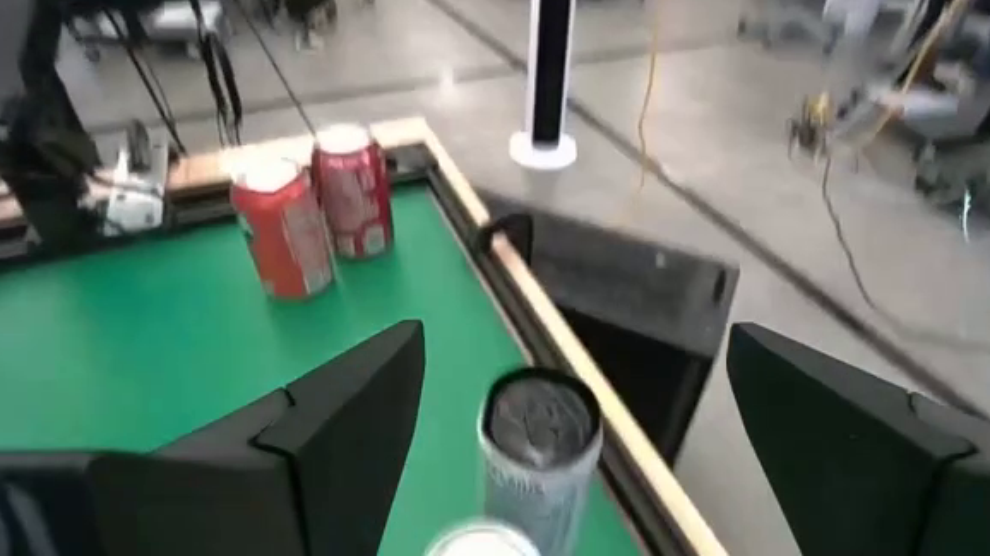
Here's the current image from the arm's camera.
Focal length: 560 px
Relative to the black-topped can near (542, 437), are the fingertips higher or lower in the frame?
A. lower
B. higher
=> B.
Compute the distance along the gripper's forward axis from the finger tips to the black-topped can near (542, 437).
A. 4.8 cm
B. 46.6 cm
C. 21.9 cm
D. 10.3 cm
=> D.
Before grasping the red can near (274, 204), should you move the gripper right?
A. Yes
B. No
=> B.
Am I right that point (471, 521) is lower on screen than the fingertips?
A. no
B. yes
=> B.
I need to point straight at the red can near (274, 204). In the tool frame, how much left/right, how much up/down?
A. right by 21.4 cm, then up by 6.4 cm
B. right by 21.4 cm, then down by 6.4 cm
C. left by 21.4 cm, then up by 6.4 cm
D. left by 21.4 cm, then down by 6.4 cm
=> D.
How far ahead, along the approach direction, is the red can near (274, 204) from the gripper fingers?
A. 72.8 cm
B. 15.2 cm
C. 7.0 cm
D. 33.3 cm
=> D.
